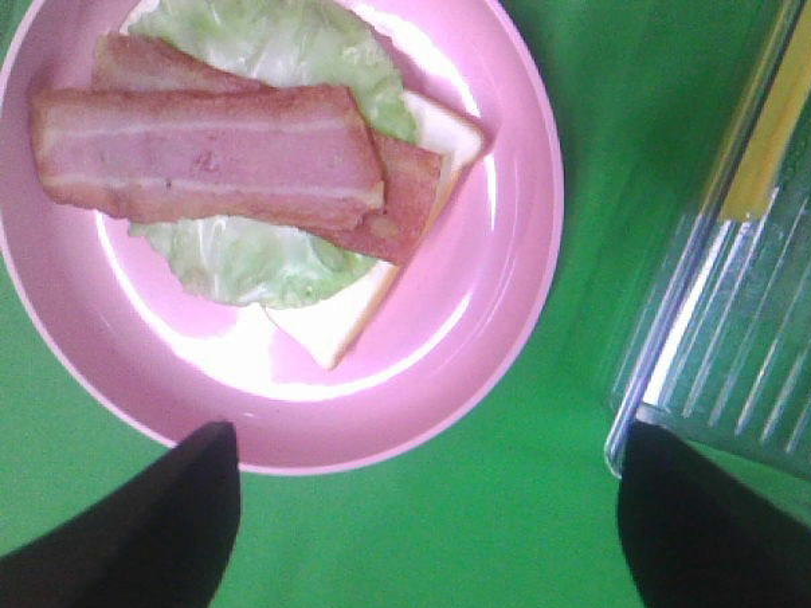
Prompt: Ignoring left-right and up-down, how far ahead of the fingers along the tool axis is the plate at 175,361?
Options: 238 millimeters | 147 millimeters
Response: 147 millimeters

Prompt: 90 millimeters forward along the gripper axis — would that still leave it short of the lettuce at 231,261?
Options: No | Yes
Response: Yes

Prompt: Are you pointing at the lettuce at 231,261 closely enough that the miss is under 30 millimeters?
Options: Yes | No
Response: No

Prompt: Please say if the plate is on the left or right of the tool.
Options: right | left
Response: left

